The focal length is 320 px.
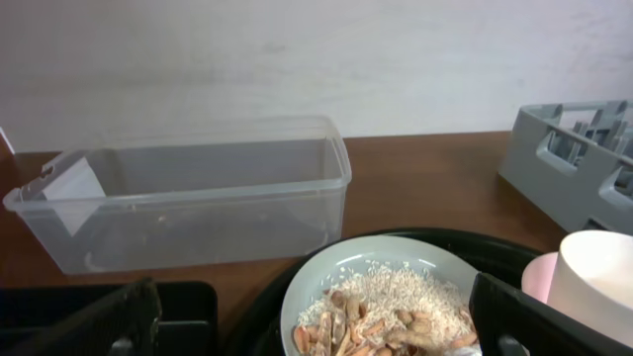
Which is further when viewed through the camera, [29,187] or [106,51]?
[106,51]

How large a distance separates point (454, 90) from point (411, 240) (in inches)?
15.17

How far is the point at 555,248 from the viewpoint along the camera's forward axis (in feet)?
1.141

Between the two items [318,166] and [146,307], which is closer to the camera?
[146,307]

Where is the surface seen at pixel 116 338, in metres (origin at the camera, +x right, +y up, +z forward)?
(-0.048, -0.038, 0.076)

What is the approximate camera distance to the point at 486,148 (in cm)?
56.8

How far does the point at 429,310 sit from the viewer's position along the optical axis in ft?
0.850

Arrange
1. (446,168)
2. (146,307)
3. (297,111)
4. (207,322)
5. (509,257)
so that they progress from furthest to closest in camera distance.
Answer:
(297,111) > (446,168) > (509,257) > (207,322) > (146,307)

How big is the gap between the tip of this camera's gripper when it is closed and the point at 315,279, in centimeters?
21.7

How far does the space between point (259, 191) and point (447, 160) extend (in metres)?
0.369

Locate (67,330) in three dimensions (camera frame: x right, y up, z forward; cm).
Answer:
(-4.9, -3.0, 6.3)

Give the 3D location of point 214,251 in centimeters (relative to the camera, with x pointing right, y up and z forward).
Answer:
(-10.6, -7.6, 33.0)

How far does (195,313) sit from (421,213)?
0.285 metres

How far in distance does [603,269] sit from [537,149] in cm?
23.1

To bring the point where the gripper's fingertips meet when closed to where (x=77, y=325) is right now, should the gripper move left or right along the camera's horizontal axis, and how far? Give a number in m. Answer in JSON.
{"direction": "left", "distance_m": 0.048}

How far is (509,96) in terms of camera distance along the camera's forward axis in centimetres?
60.7

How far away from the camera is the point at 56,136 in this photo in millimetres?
594

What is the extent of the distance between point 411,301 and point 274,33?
45.7 cm

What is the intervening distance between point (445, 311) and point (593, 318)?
0.318 feet

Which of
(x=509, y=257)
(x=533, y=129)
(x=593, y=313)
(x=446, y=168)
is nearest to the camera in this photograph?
(x=593, y=313)

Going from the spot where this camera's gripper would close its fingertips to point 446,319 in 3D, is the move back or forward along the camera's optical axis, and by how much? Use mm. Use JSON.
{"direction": "forward", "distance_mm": 159}

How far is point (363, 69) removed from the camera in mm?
567

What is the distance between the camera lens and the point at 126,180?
46.2 centimetres

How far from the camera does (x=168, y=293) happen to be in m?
0.269

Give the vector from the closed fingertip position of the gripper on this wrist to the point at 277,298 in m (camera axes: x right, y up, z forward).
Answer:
(-0.034, -0.072, 0.188)

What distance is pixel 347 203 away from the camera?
43.7cm
